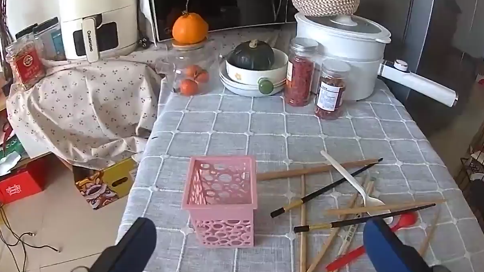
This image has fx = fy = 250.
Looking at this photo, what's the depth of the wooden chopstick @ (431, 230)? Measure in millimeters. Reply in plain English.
The wooden chopstick @ (431, 230) appears at a camera distance of 306 millimeters.
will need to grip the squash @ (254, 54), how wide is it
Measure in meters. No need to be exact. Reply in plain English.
The estimated width of the squash @ (254, 54) is 0.10 meters.
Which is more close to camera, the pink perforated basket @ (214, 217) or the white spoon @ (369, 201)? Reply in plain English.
Weighing the pink perforated basket @ (214, 217) against the white spoon @ (369, 201) for camera distance, the nearer is the pink perforated basket.
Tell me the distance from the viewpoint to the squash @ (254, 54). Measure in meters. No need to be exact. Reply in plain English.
The camera is separated from the squash @ (254, 54) by 0.53 meters.
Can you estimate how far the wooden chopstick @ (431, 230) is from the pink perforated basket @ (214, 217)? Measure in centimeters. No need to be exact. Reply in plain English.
The 3D distance between the pink perforated basket @ (214, 217) and the wooden chopstick @ (431, 230) comes to 33 centimeters.
